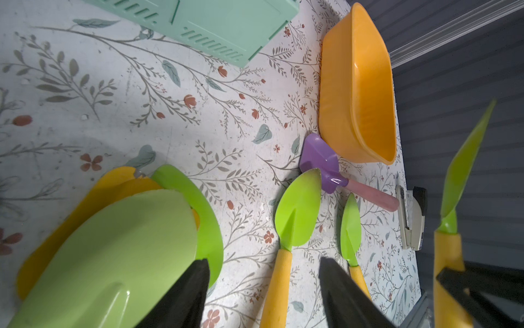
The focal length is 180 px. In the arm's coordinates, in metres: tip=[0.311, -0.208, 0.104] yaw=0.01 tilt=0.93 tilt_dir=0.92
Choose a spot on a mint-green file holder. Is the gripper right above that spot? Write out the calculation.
Mint-green file holder: at (228, 29)
Going straight down, the gripper lands at: (205, 246)
Offset right in the picture ≈ -0.003 m
Offset up in the picture ≈ 0.171 m
Picture right, in the arm's axes = (cos(yaw), sin(yaw)) = (cos(0.01), sin(0.01)) = (1.000, 0.010)
Picture up, in the arm's axes = (-sin(yaw), cos(yaw)) = (-0.010, 1.000)
Move = offset right × picture right + offset up × picture up = -0.003 × (1.000, 0.010) + 0.171 × (-0.010, 1.000) = (-0.005, 0.171) m
Target = tip + move = (0.311, -0.208) + (-0.005, 0.171) = (0.306, -0.037) m
Distance to move = √((-0.005)² + 0.171²) = 0.171 m
Lined up (within 0.02 m)? 0.171 ≥ 0.02, so no
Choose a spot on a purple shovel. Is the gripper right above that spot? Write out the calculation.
Purple shovel: at (319, 156)
Going straight down, the gripper lands at: (205, 246)
Offset right in the picture ≈ 0.173 m
Offset up in the picture ≈ 0.098 m
Picture right, in the arm's axes = (cos(yaw), sin(yaw)) = (cos(0.01), sin(0.01)) = (1.000, 0.010)
Picture up, in the arm's axes = (-sin(yaw), cos(yaw)) = (-0.010, 1.000)
Move = offset right × picture right + offset up × picture up = 0.173 × (1.000, 0.010) + 0.098 × (-0.010, 1.000) = (0.172, 0.100) m
Target = tip + move = (0.311, -0.208) + (0.172, 0.100) = (0.483, -0.108) m
Distance to move = √(0.172² + 0.100²) = 0.199 m
Lined up (within 0.02 m)? 0.199 ≥ 0.02, so no
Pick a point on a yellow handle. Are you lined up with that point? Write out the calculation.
Yellow handle: at (275, 305)
Going straight down, the gripper lands at: (205, 246)
Offset right in the picture ≈ 0.072 m
Offset up in the picture ≈ -0.059 m
Picture right, in the arm's axes = (cos(yaw), sin(yaw)) = (cos(0.01), sin(0.01)) = (1.000, 0.010)
Picture up, in the arm's axes = (-sin(yaw), cos(yaw)) = (-0.010, 1.000)
Move = offset right × picture right + offset up × picture up = 0.072 × (1.000, 0.010) + (-0.059) × (-0.010, 1.000) = (0.073, -0.058) m
Target = tip + move = (0.311, -0.208) + (0.073, -0.058) = (0.384, -0.266) m
Distance to move = √(0.073² + (-0.058)²) = 0.093 m
Lined up (within 0.02 m)? 0.093 ≥ 0.02, so no
